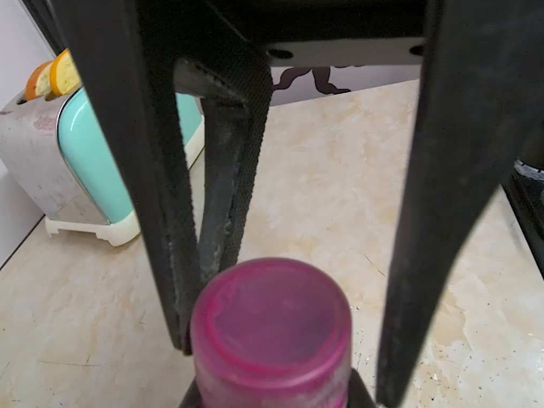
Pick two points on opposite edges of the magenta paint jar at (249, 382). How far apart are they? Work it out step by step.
True size: about 3.0 cm
Opposite edges: (196, 382), (348, 382)
Size in the image = 348 - 196 = 152 px
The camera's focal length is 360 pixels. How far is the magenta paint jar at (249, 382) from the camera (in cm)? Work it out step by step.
Distance = focal length * true size / size in the image = 360 * 3.0 / 152 = 7.1 cm
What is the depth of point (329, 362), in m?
0.06
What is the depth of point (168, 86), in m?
0.07
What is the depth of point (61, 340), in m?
0.42
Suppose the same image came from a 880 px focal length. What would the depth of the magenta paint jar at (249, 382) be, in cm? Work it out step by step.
Distance = focal length * true size / size in the image = 880 * 3.0 / 152 = 17.4 cm
